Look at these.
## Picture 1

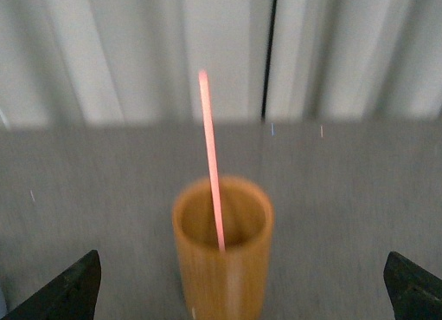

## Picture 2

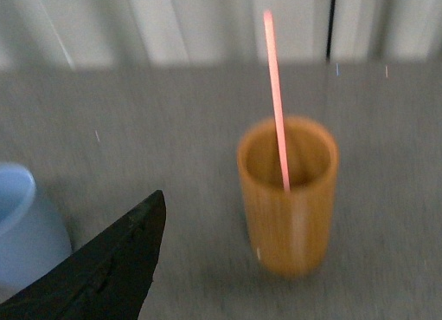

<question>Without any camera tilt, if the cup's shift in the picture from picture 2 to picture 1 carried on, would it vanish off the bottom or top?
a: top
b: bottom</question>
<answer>b</answer>
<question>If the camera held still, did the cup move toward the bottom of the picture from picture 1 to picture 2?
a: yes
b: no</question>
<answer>b</answer>
